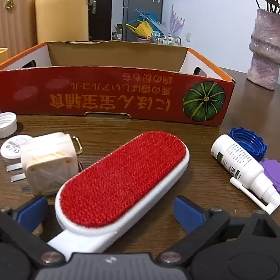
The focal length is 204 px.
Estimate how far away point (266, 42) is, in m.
0.384
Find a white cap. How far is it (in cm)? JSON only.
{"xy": [2, 125], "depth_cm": 22.7}
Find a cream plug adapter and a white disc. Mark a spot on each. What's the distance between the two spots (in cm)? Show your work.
Cream plug adapter: at (47, 163), depth ≈ 14.2 cm
White disc: at (14, 148), depth ≈ 19.6 cm
Offset in the image plane ≈ 5.6 cm
Depth offset = 19.6 - 14.2 = 5.4 cm
Straight-line distance = sqrt(offset in the image plane^2 + depth offset^2) = sqrt(5.6^2 + 5.4^2) = 7.8 cm
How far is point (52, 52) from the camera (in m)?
0.411
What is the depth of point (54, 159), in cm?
14.2
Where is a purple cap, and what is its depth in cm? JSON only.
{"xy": [278, 178], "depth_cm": 15.5}
